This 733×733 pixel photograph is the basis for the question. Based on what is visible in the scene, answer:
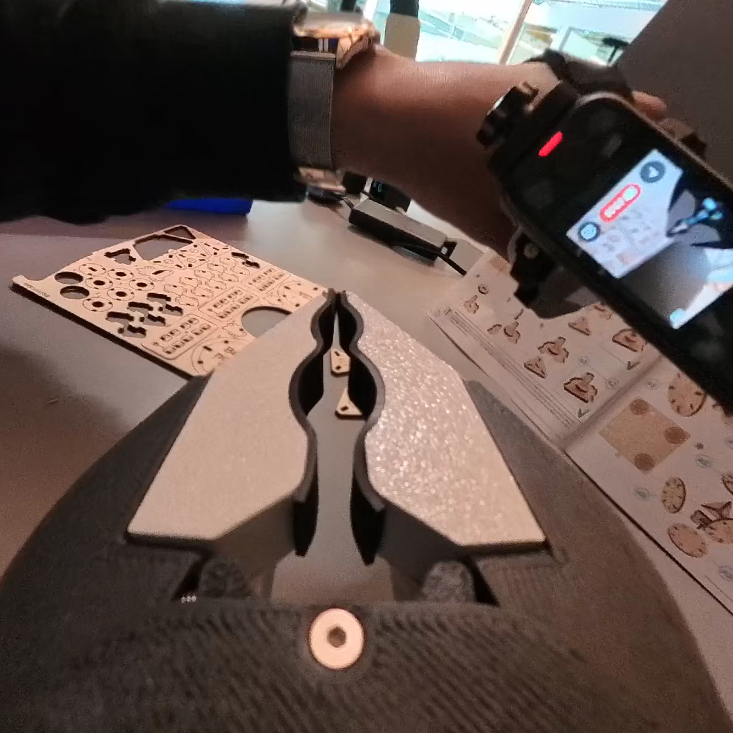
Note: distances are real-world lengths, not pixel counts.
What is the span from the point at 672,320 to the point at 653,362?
20.7 centimetres

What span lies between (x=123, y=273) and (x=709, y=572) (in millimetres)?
433

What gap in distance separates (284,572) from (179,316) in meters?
0.194

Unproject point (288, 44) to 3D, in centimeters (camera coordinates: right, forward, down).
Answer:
(-3.2, 16.8, -13.2)

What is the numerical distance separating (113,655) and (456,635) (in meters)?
0.038

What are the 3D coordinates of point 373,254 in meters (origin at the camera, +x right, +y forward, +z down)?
(0.006, 0.534, -0.141)

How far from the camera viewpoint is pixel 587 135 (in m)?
0.132

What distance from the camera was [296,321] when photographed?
0.372ft

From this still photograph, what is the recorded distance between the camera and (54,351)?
249 millimetres

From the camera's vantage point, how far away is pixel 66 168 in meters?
0.187

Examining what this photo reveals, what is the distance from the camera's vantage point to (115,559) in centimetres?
6.1

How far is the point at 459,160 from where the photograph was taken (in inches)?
7.21

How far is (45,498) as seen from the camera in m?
0.187

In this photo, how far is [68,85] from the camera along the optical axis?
0.549 feet

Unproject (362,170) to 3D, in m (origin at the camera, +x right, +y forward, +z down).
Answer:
(-0.003, 0.202, -0.094)

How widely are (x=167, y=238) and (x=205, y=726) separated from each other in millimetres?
422

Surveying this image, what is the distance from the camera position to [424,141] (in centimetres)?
18.3
